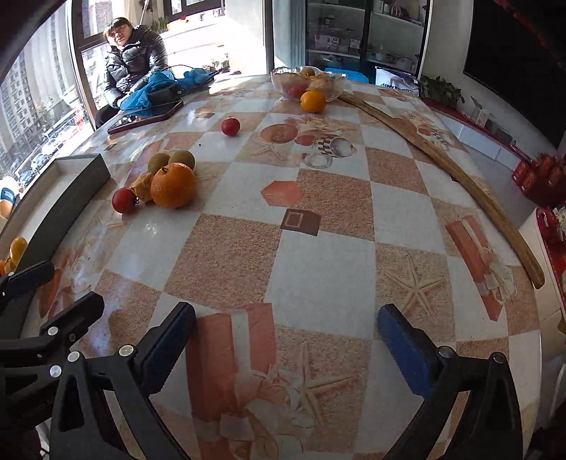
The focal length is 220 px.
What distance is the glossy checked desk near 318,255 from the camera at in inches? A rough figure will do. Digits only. 5
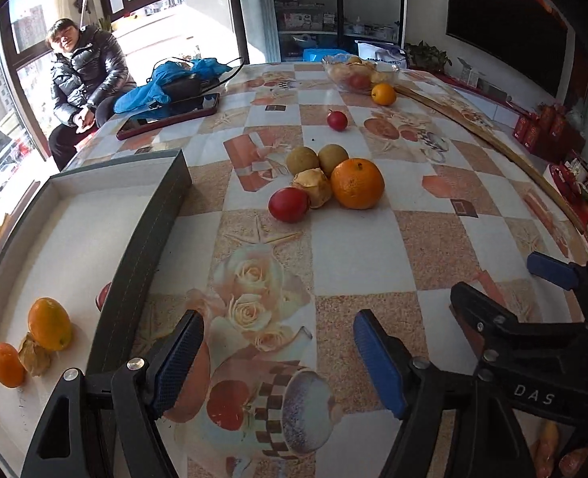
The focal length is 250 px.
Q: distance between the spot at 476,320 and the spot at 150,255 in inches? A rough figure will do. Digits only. 8
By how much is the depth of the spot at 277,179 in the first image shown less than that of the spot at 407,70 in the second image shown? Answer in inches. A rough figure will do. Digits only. 11
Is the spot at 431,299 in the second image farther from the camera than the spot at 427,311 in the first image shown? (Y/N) Y
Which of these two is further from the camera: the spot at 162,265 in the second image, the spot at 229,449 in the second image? spot at 162,265 in the second image
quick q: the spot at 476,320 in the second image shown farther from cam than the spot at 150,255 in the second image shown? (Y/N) N
